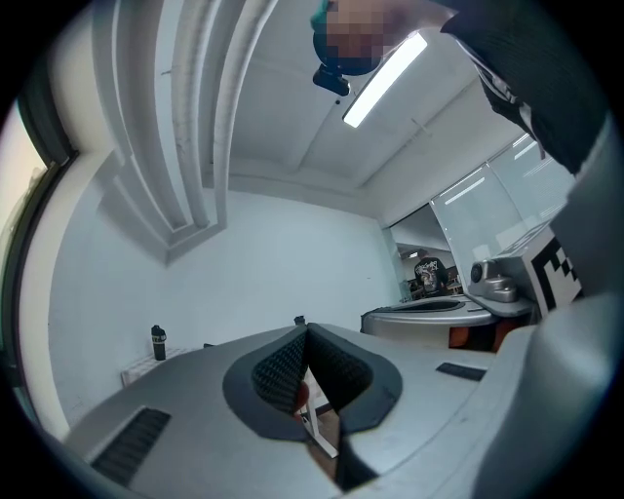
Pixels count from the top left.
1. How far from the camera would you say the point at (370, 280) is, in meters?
2.052
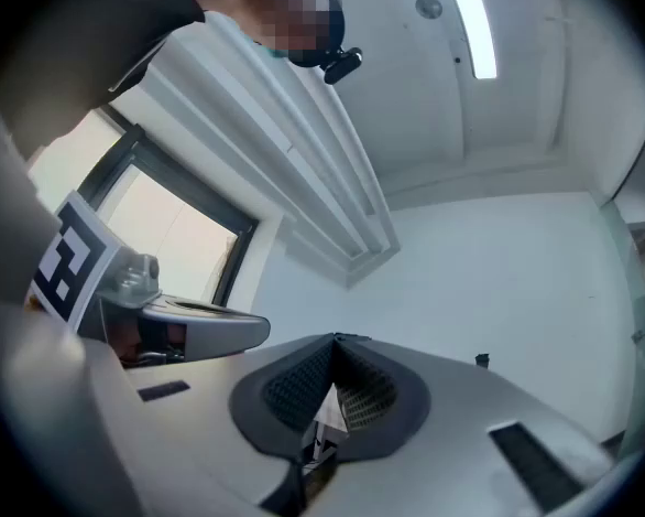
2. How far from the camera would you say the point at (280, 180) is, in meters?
1.032
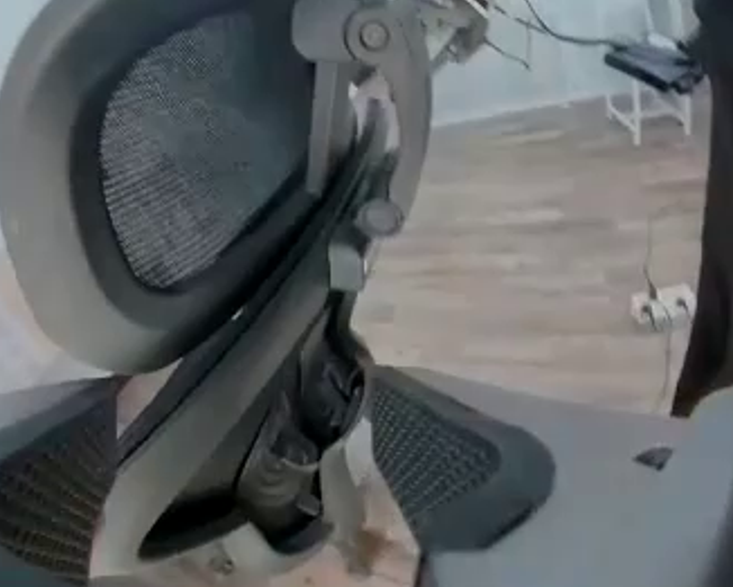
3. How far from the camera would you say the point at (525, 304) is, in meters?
1.368
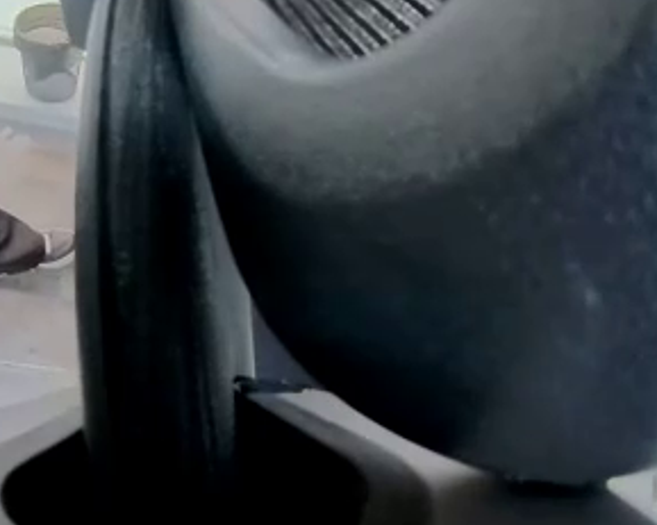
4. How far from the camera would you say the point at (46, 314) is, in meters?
0.779
